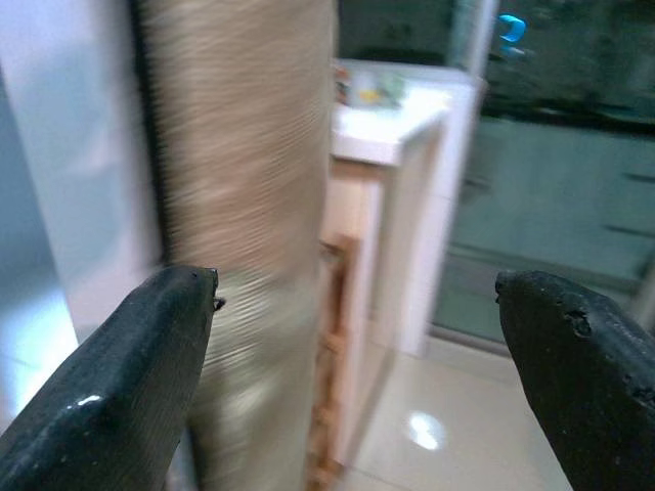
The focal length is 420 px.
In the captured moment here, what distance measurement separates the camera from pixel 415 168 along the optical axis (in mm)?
1060

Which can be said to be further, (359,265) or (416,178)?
(416,178)

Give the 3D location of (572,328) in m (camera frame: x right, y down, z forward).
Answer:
(0.043, 0.016, 0.074)

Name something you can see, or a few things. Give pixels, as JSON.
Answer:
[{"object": "white counter", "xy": [395, 128]}, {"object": "burlap cloth", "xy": [247, 206]}]

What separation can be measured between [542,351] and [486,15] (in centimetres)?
120.6

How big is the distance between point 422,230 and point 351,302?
1.408 feet

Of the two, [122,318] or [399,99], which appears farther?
[399,99]

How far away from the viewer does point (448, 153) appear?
105.3cm

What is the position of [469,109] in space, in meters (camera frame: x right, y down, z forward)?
(0.351, -0.329, 1.041)

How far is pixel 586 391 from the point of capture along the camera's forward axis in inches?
2.76

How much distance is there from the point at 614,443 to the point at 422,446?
104.3cm

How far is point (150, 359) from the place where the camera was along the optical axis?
66 millimetres

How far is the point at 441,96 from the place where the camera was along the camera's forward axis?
101.9 cm

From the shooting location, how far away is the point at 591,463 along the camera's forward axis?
0.223 feet

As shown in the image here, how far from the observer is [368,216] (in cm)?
75.3

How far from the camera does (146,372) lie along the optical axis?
0.210 feet

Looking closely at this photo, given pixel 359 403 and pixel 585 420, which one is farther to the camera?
pixel 359 403

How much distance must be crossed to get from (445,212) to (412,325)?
0.367 m
